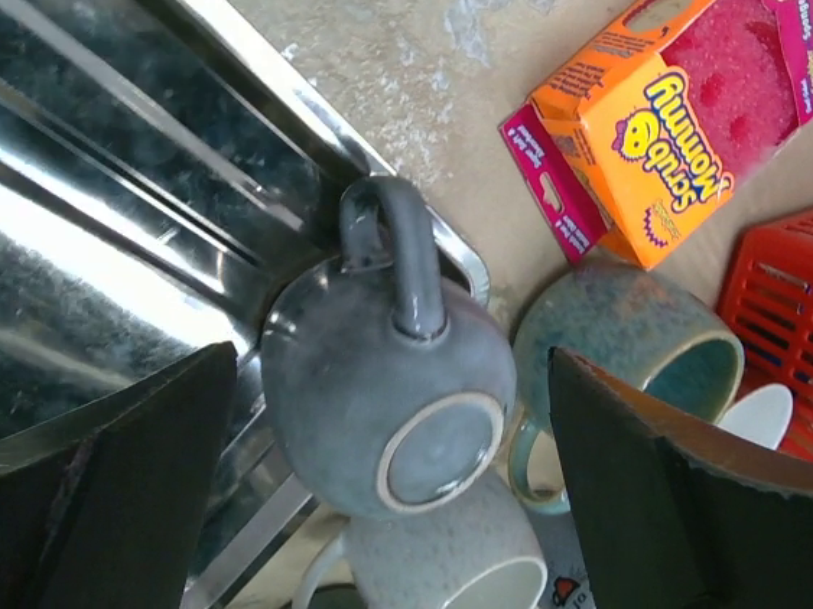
tool tip to the handle located at <419, 316> along axis: 0.03 meters
the mug located at <464, 554> left/right of gripper: right
measured depth of the mug located at <464, 554>: 0.26 meters
